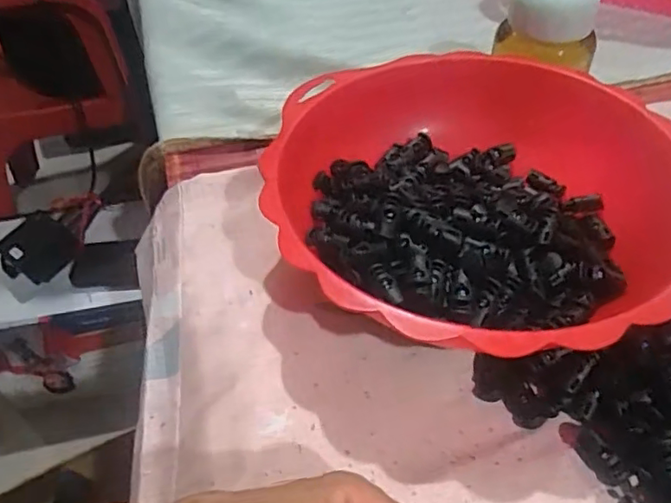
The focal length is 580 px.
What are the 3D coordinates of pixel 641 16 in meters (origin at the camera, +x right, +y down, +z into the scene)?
(0.313, -0.241, 0.578)

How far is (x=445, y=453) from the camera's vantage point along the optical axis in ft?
0.937

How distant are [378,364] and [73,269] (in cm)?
61.4

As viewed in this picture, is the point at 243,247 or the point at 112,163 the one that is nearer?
the point at 243,247

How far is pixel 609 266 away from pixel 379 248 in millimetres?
132

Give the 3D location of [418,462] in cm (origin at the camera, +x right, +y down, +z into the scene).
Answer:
(4.1, 10.4, 28.5)

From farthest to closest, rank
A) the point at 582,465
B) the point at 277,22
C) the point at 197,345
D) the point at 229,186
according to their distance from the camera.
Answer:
the point at 277,22 > the point at 229,186 > the point at 197,345 > the point at 582,465

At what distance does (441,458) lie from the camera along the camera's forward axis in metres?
0.284

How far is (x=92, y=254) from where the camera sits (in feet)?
2.655

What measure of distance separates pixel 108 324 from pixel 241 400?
53.2 centimetres

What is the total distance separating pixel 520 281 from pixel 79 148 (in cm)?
115.7

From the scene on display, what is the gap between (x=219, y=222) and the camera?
0.400 meters

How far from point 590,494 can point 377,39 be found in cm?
46.2

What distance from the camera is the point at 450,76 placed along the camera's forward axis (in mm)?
401

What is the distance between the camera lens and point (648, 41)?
0.556 metres

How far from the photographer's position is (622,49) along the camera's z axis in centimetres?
55.0

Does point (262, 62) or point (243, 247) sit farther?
point (262, 62)

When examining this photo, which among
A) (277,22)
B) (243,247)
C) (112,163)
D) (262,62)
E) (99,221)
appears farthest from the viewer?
(112,163)

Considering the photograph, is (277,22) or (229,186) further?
(277,22)

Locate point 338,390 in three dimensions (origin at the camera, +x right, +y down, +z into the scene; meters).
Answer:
(0.002, 0.075, 0.311)

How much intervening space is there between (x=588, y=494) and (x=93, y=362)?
29.03 inches

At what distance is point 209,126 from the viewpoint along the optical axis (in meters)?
0.478

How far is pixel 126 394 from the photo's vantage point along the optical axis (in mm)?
867
